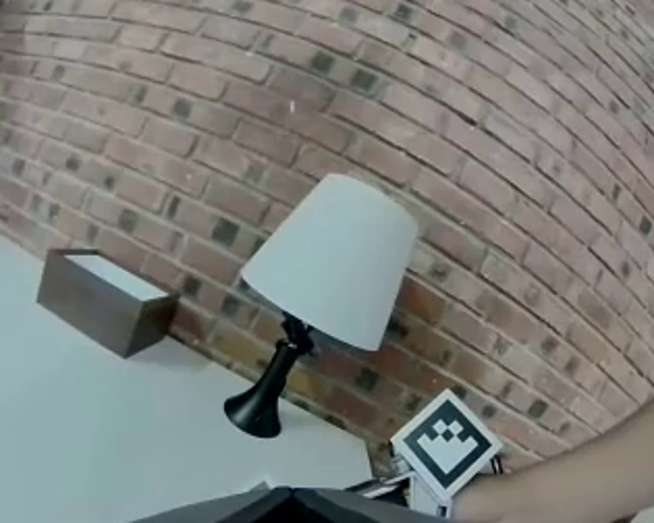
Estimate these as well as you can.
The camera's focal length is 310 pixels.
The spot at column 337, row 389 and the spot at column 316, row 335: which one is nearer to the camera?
spot at column 316, row 335
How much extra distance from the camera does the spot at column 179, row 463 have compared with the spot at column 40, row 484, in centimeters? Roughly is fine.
12
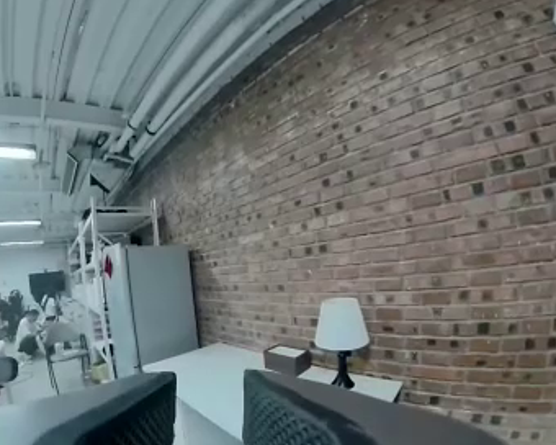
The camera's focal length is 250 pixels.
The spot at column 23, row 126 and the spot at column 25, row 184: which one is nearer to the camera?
spot at column 23, row 126
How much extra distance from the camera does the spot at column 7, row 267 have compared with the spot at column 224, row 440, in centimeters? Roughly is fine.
169
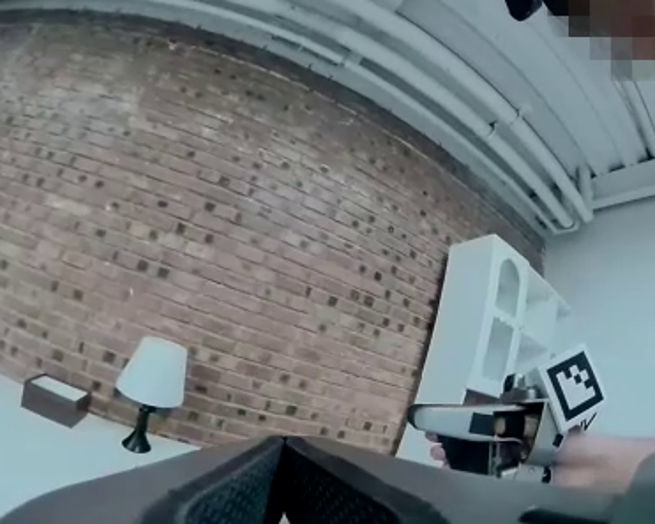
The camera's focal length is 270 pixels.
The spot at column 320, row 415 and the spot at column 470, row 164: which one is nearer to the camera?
spot at column 320, row 415
